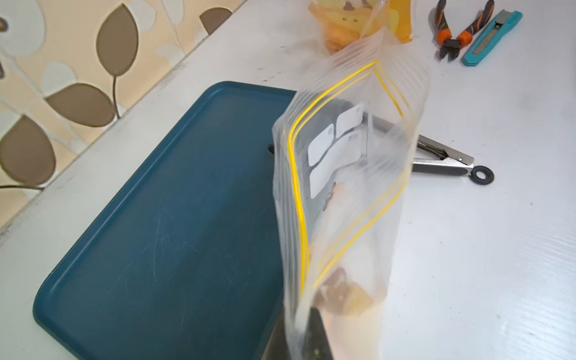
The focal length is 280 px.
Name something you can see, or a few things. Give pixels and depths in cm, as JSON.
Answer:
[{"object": "utility knife", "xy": [491, 38], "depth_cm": 40.3}]

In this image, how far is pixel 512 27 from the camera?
1.341 feet

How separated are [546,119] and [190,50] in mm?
644

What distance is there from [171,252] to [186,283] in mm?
42

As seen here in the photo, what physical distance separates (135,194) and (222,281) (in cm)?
18.4

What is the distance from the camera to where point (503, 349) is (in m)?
0.224

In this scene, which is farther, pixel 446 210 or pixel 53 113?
pixel 53 113

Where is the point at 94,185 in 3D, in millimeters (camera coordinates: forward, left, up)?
(425, 283, -6)

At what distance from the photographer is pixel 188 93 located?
50.6 centimetres

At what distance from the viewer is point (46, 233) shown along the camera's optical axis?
15.50 inches

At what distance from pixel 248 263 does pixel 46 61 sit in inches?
16.65

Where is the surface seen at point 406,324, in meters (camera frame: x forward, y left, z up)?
(0.248, -0.104, -0.118)

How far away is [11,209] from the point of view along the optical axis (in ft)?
1.452

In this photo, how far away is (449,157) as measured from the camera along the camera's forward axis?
0.309 metres

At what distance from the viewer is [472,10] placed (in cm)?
46.3

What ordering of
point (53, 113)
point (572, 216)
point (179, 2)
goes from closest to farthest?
point (572, 216)
point (53, 113)
point (179, 2)

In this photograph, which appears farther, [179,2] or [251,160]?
[179,2]

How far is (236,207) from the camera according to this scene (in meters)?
0.343
